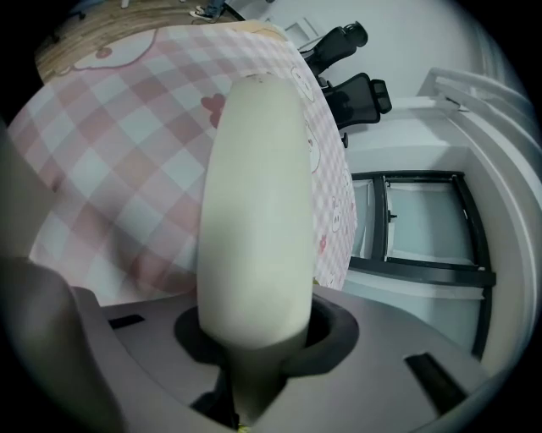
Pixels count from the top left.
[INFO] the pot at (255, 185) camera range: 5.3 centimetres
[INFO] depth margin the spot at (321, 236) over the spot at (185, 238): 15.1 centimetres
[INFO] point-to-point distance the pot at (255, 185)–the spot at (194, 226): 4.5 centimetres
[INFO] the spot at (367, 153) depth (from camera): 92.1 centimetres
